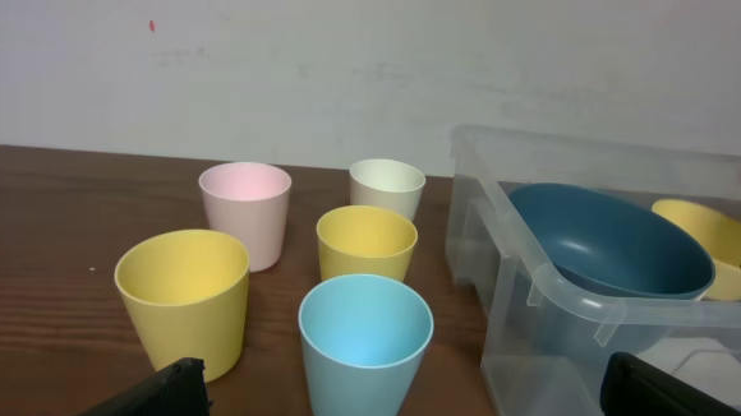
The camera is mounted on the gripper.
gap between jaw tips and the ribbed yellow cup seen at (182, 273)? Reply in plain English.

The ribbed yellow cup seen at (182, 273) sits 249 mm from the gripper's fingertips.

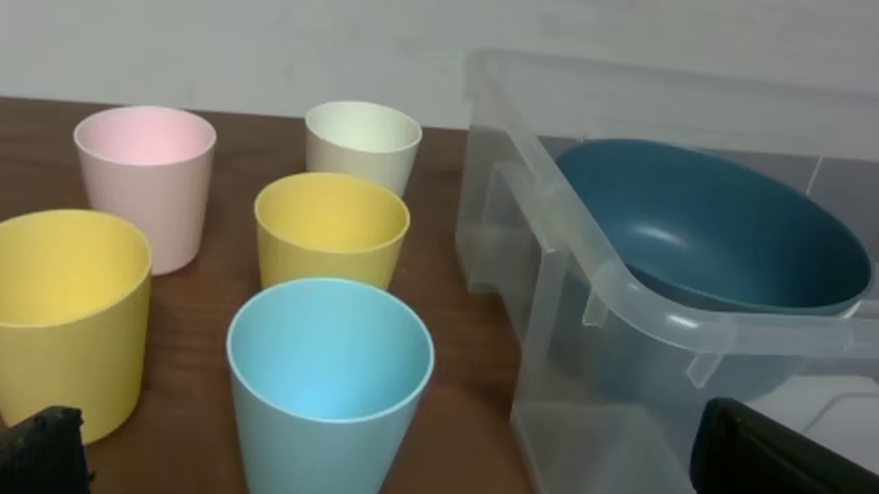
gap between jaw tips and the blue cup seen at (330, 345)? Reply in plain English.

The blue cup seen at (330, 345) sits 183 mm from the gripper's fingertips.

